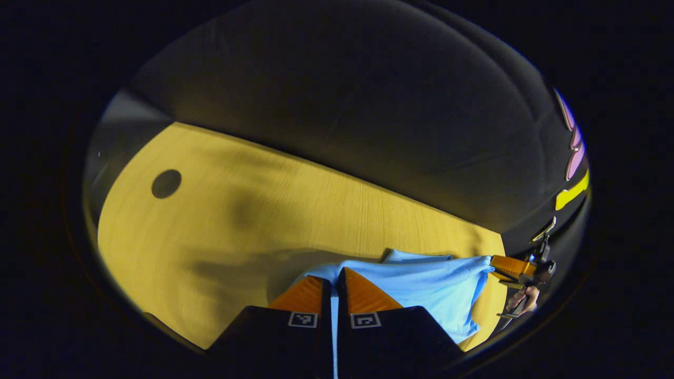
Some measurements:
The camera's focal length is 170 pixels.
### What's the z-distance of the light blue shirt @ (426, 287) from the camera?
around 18.0 centimeters

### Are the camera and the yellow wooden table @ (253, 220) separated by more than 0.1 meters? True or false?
true

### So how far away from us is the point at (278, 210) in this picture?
around 20.7 centimeters

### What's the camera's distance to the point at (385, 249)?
around 22.6 centimeters

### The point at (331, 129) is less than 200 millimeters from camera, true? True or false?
true

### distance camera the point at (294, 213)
around 21.3 centimeters

